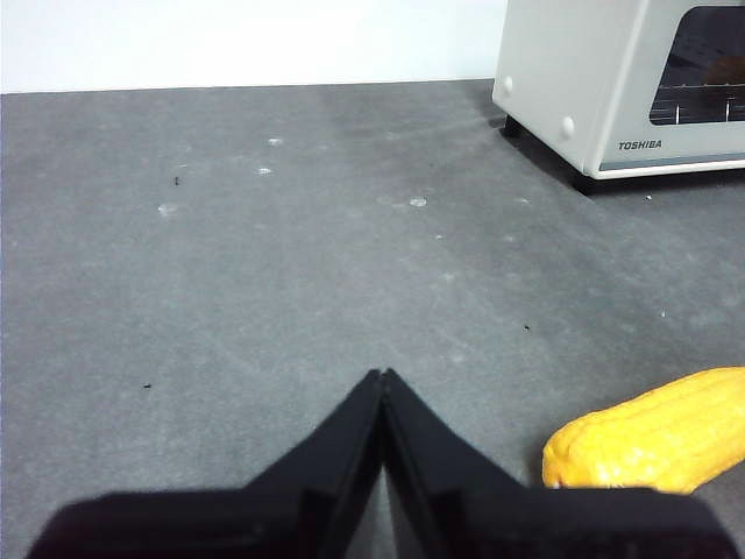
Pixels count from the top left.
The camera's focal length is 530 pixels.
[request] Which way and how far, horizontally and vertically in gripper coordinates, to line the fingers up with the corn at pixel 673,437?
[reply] Right: 11.5 centimeters, down: 6.2 centimeters.
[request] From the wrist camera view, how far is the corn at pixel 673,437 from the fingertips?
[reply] ~14.9 centimeters.
